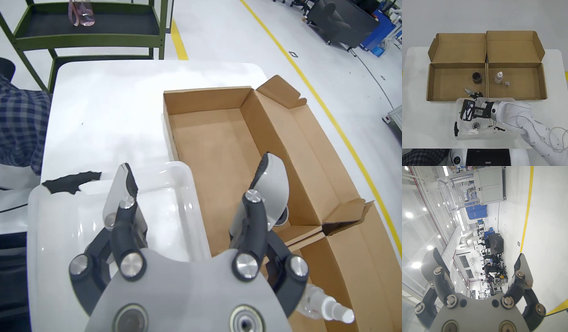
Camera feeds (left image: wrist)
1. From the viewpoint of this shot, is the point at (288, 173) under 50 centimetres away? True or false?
True
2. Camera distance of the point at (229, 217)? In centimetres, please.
30.2 centimetres
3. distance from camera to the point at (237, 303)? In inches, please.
2.0 inches
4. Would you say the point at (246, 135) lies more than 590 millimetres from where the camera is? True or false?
False
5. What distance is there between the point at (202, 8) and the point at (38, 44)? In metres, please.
2.175 metres
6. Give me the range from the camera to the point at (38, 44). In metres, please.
0.526 metres
